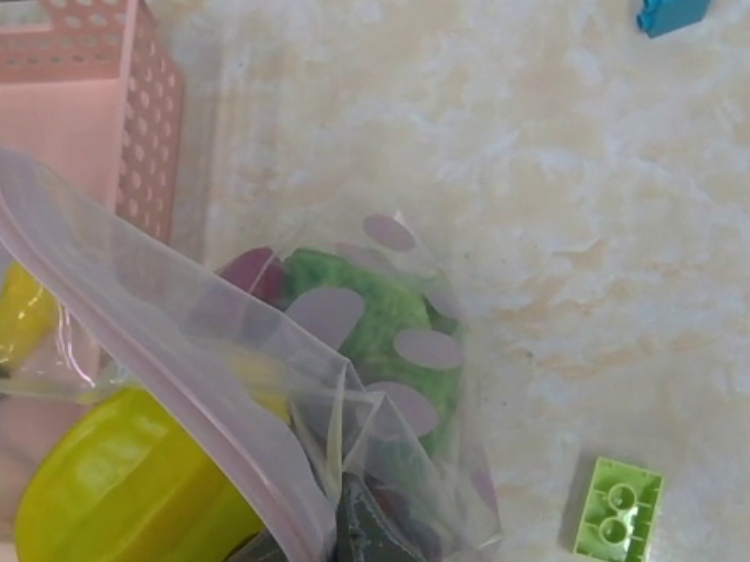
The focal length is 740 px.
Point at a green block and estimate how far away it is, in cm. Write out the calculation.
Location: (616, 523)
Edge pixels: (607, 561), (630, 465)
Apparent size = sqrt((630 - 607)^2 + (561 - 465)^2) = 99 px
True size ≈ 4.6 cm
Distance from the camera = focal length * true size / apparent size = 740 * 4.6 / 99 = 34.4 cm
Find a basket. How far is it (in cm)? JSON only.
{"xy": [60, 89], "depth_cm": 45.3}
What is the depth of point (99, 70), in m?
0.440
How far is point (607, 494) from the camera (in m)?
0.344
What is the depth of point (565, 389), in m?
0.375
